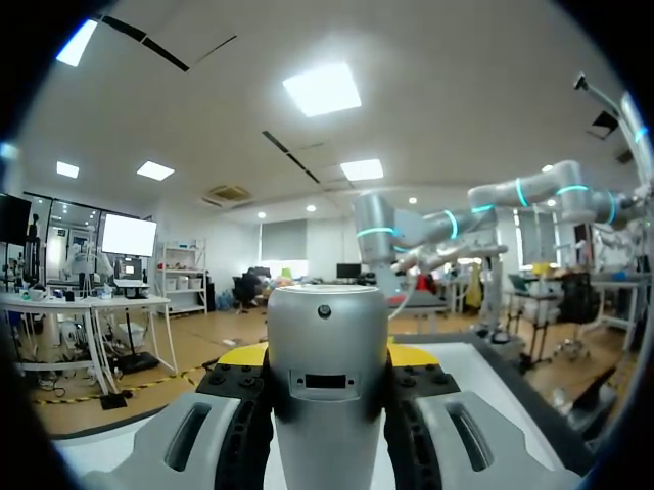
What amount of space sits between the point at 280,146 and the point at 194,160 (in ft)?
4.534

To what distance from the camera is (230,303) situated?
5192 millimetres

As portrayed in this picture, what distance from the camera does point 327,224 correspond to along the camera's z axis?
566.5 centimetres

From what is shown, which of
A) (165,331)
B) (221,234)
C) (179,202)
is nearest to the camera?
(165,331)

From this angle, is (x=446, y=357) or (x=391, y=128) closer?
(x=446, y=357)

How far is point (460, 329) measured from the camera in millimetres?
2805

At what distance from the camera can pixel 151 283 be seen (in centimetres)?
343.3

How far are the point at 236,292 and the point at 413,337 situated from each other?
5.242m

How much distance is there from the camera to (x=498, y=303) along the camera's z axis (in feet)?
5.713

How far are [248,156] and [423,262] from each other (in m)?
2.660

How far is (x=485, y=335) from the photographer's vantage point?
69.41 inches

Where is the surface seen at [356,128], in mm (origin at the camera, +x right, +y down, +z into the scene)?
(283, -1463, 2231)

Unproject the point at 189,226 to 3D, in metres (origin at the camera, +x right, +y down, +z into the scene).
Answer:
(-3.375, -0.631, 4.317)

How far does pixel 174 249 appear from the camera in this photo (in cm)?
374.4

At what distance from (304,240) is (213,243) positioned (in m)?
2.435

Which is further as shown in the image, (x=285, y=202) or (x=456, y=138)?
(x=285, y=202)

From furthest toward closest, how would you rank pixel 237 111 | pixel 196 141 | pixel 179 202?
pixel 179 202 → pixel 196 141 → pixel 237 111

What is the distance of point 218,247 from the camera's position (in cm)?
510.2

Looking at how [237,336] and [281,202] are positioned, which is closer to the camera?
[237,336]

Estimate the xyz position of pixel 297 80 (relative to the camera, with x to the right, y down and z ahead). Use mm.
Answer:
(-290, -1470, 1394)

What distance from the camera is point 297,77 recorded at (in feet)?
4.447

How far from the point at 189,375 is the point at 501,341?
2.947 m

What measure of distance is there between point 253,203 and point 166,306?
363.6 centimetres
